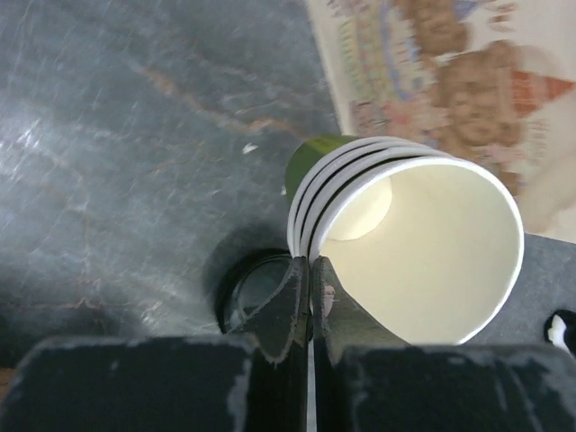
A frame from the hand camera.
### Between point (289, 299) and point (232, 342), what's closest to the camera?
point (232, 342)

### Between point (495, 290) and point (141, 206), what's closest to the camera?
point (495, 290)

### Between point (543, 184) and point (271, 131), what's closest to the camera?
point (543, 184)

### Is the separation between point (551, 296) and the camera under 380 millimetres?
no

